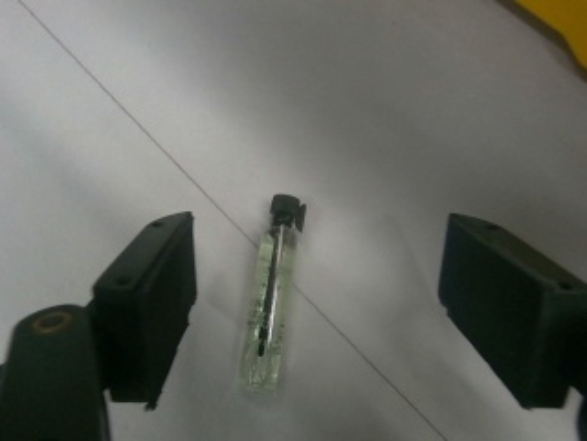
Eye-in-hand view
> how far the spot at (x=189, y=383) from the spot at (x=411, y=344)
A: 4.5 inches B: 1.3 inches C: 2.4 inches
C: 2.4 inches
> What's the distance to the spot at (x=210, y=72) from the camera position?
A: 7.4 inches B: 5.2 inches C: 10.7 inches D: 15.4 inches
B: 5.2 inches
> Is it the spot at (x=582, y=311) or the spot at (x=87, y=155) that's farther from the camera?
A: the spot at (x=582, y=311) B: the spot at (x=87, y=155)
B: the spot at (x=87, y=155)
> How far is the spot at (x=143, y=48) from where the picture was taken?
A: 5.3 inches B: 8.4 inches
A: 5.3 inches
